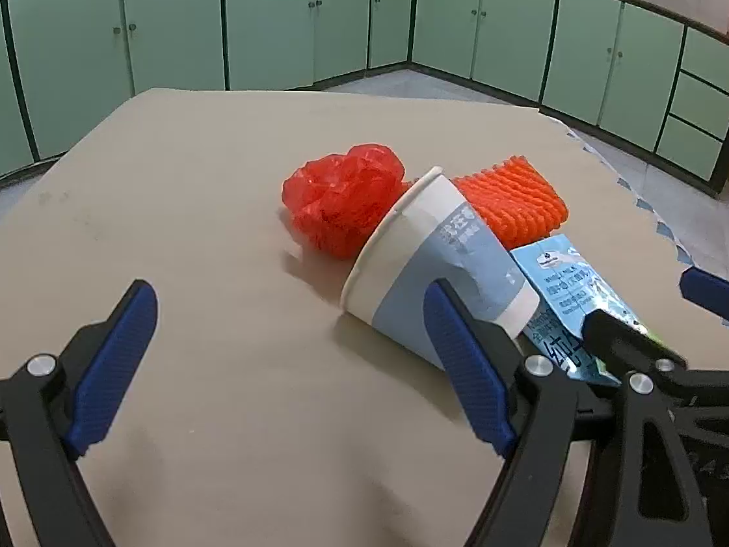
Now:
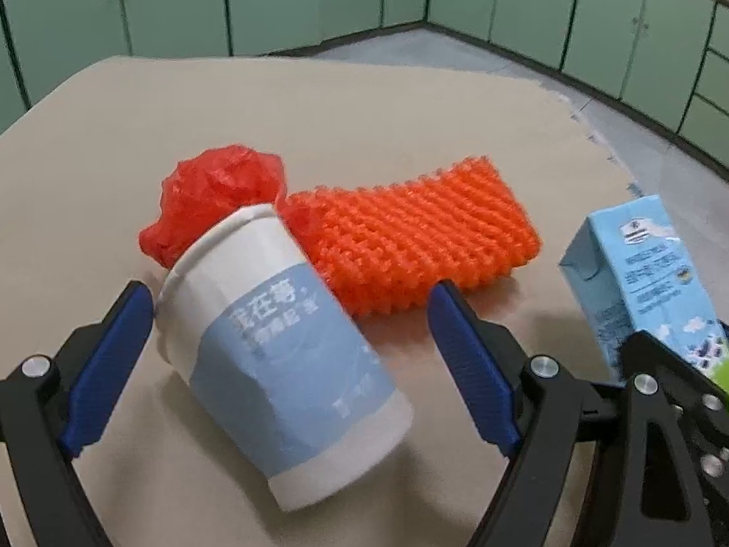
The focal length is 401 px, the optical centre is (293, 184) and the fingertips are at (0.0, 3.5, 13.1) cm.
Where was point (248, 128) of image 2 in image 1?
[299, 150]
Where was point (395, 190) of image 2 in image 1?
[469, 180]
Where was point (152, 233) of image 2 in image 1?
[312, 209]
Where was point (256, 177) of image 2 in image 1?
[395, 165]
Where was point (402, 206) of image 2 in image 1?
[477, 189]
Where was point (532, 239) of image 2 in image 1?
[563, 207]
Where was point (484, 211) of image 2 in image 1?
[529, 189]
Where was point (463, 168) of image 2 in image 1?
[510, 163]
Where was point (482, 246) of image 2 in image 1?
[535, 210]
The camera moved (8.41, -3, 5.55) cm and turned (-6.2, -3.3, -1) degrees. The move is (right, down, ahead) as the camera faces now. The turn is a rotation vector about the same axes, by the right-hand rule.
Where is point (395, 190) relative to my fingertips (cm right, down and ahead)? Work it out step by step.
Same point in image 1: (469, 180)
Lens distortion: too large to triangulate
Depth ≈ 18.6 cm
Right of the camera = (x - centre x) * depth / focal length = (395 - 293) * 18.6 / 401 = 4.7 cm
Down from the camera = (y - centre y) * depth / focal length = (190 - 184) * 18.6 / 401 = 0.3 cm
Offset = (right, down, depth) - fingertips = (4.7, 0.3, 18.6) - (0.0, 3.5, 13.1) = (4.7, -3.2, 5.5) cm
Between the fingers? no
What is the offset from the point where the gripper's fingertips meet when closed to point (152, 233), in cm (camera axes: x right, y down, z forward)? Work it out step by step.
Same point in image 1: (312, 209)
Lens distortion: small
Without the rotation = (312, 209) rotated by (6.2, 3.3, 1) degrees = (335, 166)
Disparity in x = 335 - 152 = 183 px
Pixels from centre = 335 - 293 = 42 px
Depth = (focal length * move right - pixels from centre * move ahead) / disparity = (401 * 8.41 - 42 * 5.55) / 183 = (3372.41 - 233.1) / 183 = 3139.31 / 183 = 17.2 cm
Right of the camera ≈ -6.3 cm
Down from the camera ≈ 2.2 cm
Offset = (right, down, depth) - fingertips = (-6.3, 2.2, 17.2) - (0.0, 3.5, 13.1) = (-6.3, -1.3, 4.1) cm
Between the fingers? no
